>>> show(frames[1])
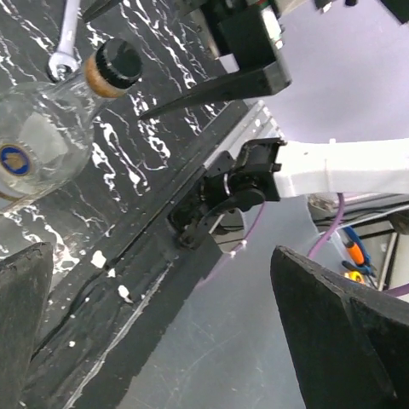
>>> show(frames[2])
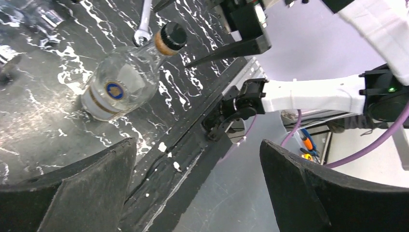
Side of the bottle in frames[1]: left.
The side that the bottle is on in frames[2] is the left.
